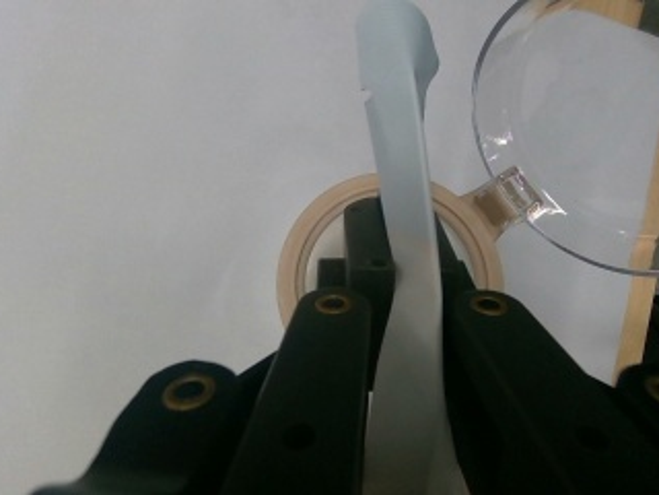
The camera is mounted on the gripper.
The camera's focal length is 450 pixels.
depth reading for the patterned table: patterned table not visible
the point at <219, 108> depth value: 0.260 m
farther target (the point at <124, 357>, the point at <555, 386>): the point at <124, 357>
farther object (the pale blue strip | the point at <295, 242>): the point at <295, 242>
